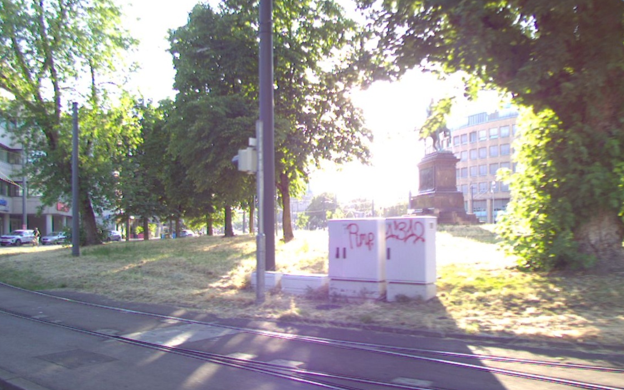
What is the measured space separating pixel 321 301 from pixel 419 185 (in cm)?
3806

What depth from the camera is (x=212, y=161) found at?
24875 millimetres

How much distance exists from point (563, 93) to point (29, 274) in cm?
1655

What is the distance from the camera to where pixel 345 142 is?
2731 cm

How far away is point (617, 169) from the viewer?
9683mm

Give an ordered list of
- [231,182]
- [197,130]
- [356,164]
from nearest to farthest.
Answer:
[197,130]
[231,182]
[356,164]

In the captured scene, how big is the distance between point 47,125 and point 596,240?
97.6ft

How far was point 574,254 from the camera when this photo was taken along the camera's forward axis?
9352mm

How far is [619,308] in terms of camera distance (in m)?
7.16

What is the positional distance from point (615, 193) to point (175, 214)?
148 feet

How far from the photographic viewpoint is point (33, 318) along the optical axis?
31.7 ft

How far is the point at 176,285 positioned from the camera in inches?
503

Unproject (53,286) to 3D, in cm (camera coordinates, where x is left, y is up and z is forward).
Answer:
(680, -234, 1488)

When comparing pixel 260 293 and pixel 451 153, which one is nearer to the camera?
pixel 260 293

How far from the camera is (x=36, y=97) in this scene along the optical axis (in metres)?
31.3

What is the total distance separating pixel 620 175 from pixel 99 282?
1181cm

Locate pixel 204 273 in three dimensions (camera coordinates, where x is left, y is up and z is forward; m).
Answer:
(2.73, -1.95, 14.28)

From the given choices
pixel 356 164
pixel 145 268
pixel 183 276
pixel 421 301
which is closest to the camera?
pixel 421 301

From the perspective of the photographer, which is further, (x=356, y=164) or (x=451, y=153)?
(x=451, y=153)

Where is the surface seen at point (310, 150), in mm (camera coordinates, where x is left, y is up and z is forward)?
(19, 1824, 23563)

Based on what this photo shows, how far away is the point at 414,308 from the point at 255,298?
311cm

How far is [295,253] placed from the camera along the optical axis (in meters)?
17.6

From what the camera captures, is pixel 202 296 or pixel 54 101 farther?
pixel 54 101
